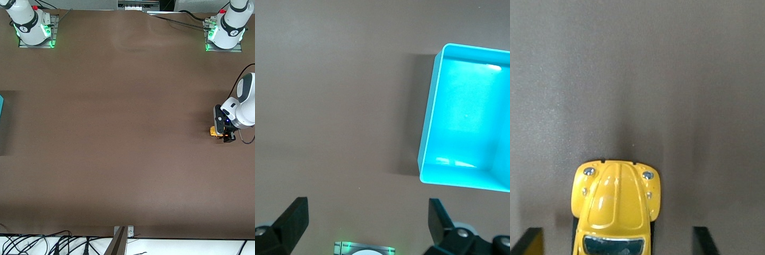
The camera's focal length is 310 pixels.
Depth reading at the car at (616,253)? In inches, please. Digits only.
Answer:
5.7
